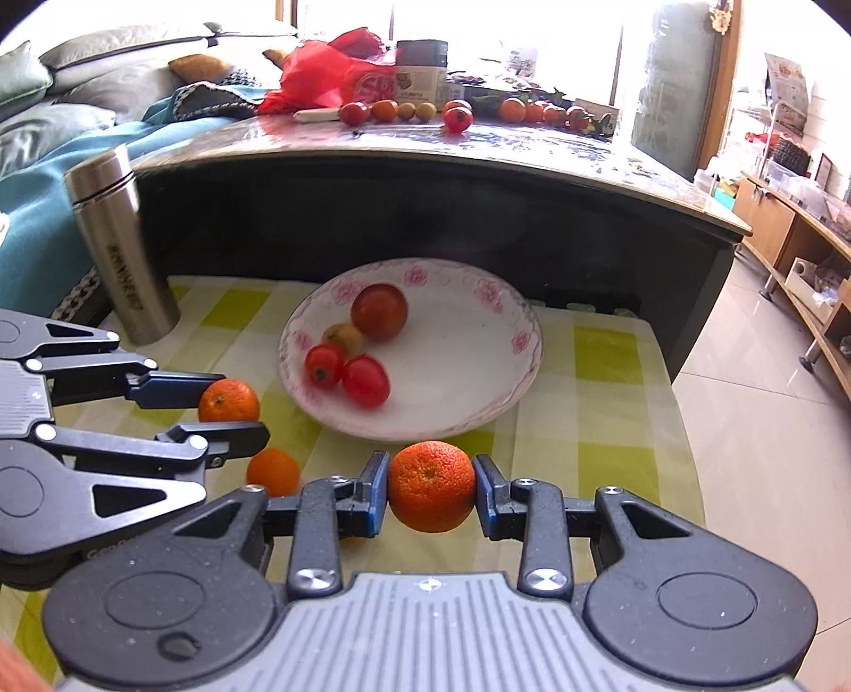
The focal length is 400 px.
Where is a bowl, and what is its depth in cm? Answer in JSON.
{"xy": [511, 384], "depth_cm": 24.9}
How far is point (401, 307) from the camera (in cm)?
28.6
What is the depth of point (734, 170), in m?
1.337
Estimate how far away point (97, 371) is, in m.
0.125
